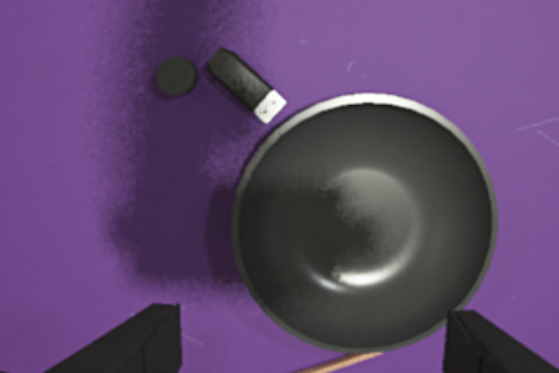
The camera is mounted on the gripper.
### left/right + up/down from the gripper axis to point column 53, row 2
A rough figure will do.
Left: 6 inches and up: 5 inches

### How far must the jaws travel forward to reach the level of the driver bit? A rough figure will do.
6 inches

### Identify whether the bowl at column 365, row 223 is left or right of the gripper in the image.
Right

### How far off is the plug from whoever took this picture? A rough figure will do.
11 inches

### Project the fingertip-to-bowl vector onto the approach axis: how long is it? A rough figure will do.
6 inches

### Tell me if the cap is further right than the fingers. True or false?
False

### left/right distance from the fingertips to point column 507, row 306
A rough figure will do.
Right: 4 inches

